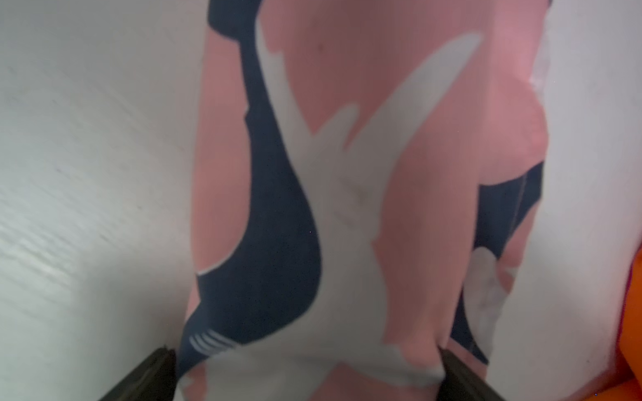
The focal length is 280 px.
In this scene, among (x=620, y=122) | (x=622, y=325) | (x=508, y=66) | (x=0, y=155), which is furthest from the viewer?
(x=622, y=325)

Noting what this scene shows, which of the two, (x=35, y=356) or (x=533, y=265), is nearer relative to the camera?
(x=35, y=356)

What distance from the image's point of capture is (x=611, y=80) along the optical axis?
0.209 meters

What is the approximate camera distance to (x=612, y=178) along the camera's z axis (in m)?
0.228

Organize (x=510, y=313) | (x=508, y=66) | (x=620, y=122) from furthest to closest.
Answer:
(x=620, y=122) > (x=510, y=313) > (x=508, y=66)

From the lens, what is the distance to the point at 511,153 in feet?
0.499

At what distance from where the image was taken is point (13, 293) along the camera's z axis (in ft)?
0.241

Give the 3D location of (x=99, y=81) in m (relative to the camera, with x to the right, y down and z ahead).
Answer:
(-0.067, -0.033, 0.078)

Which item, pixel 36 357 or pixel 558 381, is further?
pixel 558 381

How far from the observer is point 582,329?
23.9 centimetres

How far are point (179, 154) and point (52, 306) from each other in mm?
59

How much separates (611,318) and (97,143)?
378 mm

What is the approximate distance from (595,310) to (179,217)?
320 mm

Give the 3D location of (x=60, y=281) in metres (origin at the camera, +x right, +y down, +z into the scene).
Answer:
(-0.082, 0.024, 0.079)

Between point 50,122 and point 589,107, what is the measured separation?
0.930 ft

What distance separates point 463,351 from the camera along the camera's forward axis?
0.160 meters

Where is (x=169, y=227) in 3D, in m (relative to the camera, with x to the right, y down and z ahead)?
(-0.053, 0.009, 0.092)

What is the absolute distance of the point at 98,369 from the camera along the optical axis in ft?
0.283

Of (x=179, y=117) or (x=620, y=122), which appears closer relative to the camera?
(x=179, y=117)

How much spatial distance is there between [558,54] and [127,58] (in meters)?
0.218

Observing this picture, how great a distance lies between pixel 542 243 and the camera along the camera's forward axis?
0.196m

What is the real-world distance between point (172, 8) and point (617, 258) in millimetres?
349

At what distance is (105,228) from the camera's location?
83 mm
